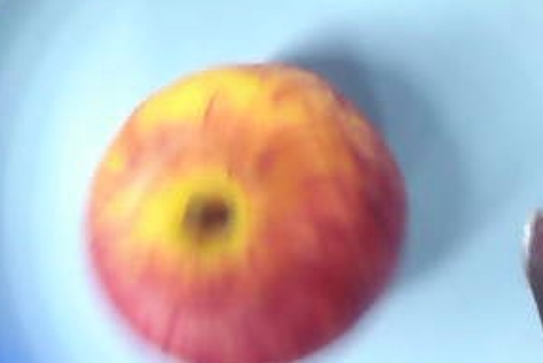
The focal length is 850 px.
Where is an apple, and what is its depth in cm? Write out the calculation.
Pixel: (249, 204)
Opposite edges: (132, 328), (353, 106)
Size in pixels = sqrt((353 - 132)^2 + (328 - 106)^2) = 313 px
Real size ≈ 6.6 cm
Depth = focal length * real size / size in pixels = 850 * 6.6 / 313 = 17.9 cm
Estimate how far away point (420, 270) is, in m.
0.224
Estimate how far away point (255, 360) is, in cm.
17.2
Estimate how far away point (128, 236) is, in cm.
17.7
